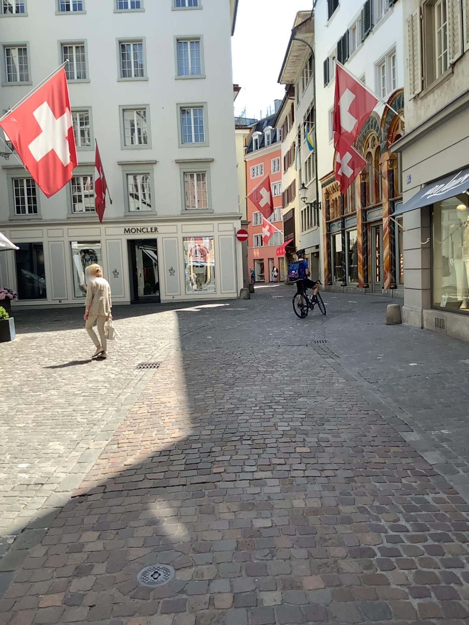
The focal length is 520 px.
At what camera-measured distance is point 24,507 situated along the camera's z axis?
332 cm

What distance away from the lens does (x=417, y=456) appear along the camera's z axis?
12.9ft

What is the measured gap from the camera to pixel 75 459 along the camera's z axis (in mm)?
4113

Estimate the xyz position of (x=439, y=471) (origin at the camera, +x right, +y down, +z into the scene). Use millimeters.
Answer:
(1436, 1130, 3660)

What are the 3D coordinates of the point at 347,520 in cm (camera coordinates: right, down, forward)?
(64, 120, 298)

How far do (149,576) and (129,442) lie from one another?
200cm

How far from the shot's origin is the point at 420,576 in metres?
2.45

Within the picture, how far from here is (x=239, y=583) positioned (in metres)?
2.42

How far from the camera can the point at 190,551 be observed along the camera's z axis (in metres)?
2.71

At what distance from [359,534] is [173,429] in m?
2.26

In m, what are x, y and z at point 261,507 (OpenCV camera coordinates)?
(0.16, 1.19, 3.15)

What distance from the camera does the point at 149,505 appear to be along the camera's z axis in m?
3.27

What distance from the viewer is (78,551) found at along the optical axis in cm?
279

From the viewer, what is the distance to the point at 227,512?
3104 millimetres
